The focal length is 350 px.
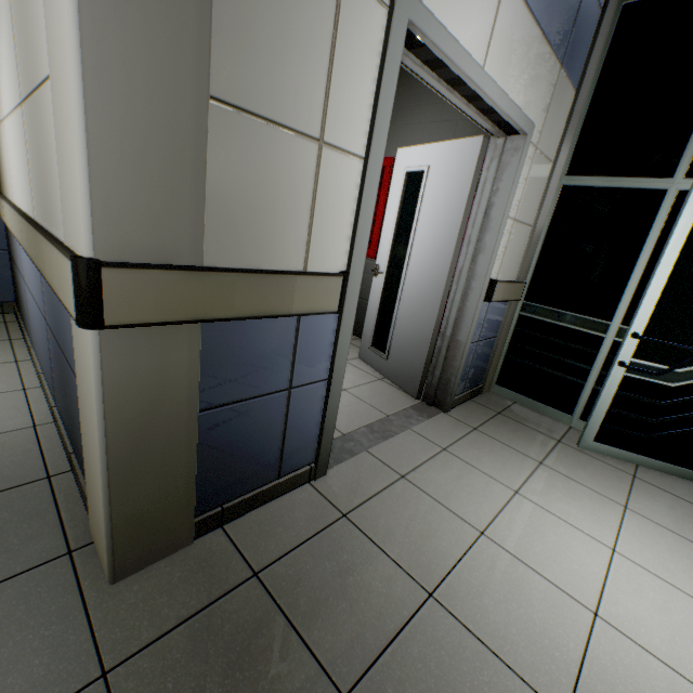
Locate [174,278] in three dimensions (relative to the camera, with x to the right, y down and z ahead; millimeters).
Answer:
(-502, -198, 1013)

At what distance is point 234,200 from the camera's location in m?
1.11

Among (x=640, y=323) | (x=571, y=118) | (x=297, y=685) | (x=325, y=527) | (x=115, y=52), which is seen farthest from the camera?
(x=571, y=118)

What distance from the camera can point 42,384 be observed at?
226 cm

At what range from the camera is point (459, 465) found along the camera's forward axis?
2.28m

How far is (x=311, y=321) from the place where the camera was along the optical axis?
5.01ft

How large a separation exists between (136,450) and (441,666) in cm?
125

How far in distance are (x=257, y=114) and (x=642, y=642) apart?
2391 mm

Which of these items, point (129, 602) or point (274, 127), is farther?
point (129, 602)

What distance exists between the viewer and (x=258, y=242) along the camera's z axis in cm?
122

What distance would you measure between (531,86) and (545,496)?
255cm

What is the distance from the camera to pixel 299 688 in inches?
41.5

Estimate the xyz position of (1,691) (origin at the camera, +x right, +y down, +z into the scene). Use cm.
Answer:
(-94, 94, 94)

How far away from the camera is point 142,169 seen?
89cm

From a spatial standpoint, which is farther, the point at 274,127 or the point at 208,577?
the point at 208,577

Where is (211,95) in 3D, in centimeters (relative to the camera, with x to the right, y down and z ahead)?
(-38, -70, 97)

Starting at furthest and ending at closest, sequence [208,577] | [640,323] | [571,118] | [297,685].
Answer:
[571,118]
[640,323]
[208,577]
[297,685]

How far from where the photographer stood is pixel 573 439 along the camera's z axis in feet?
9.52

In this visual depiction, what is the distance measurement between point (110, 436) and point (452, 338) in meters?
2.39

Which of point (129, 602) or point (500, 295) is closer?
point (129, 602)

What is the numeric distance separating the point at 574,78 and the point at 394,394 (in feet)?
9.16

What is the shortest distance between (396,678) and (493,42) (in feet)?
9.04

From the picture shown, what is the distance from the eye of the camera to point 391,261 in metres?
3.34
